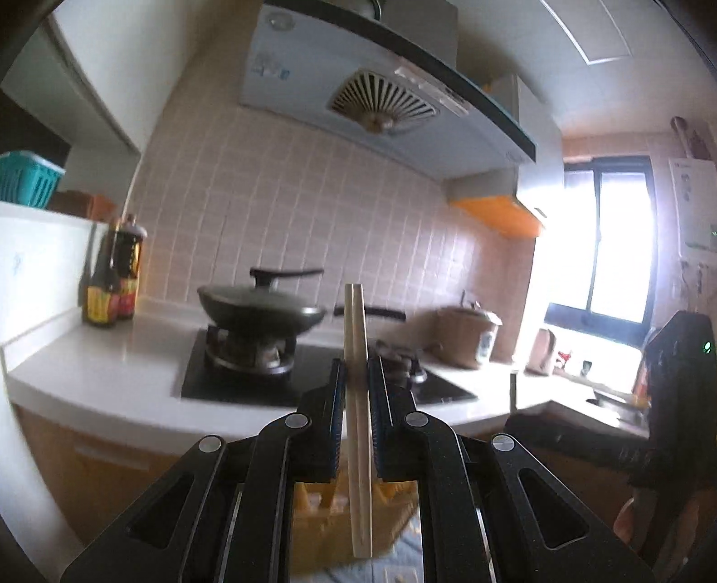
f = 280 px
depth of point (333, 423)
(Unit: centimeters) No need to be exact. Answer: 8 cm
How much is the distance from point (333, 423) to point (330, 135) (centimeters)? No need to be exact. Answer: 103 cm
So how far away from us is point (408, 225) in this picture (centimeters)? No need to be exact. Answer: 110 cm
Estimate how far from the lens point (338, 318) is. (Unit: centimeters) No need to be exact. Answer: 101 cm
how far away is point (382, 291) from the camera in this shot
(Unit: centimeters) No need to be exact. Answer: 109 cm
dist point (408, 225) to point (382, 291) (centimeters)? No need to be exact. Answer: 29 cm
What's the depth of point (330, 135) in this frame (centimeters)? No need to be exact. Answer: 90 cm
